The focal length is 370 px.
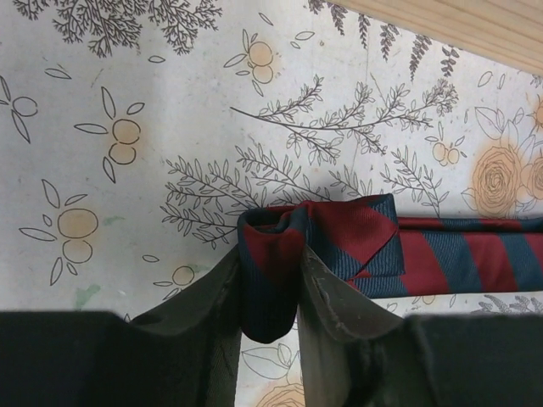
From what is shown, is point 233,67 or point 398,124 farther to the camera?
point 398,124

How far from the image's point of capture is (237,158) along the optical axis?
0.148 meters

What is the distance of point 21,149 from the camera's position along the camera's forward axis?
0.394 ft

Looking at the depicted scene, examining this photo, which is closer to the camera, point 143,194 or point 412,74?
point 143,194

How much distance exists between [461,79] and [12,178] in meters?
0.205

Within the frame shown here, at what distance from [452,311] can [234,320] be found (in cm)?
15.0

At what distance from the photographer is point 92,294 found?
0.435ft

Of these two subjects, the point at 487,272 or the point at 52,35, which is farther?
the point at 487,272

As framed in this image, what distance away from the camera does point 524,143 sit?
21.3 cm

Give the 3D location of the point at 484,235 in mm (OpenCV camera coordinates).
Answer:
(114, 17, 195)

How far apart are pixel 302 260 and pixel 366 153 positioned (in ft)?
0.239

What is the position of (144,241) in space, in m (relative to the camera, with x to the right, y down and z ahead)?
(-0.048, 0.014, 0.138)

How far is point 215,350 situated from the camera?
76mm

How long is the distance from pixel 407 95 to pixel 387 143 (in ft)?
0.085

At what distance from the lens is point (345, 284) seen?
99 mm

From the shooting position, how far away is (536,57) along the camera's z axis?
0.186 metres

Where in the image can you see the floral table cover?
(79,127)

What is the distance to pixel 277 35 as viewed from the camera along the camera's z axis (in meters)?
0.149
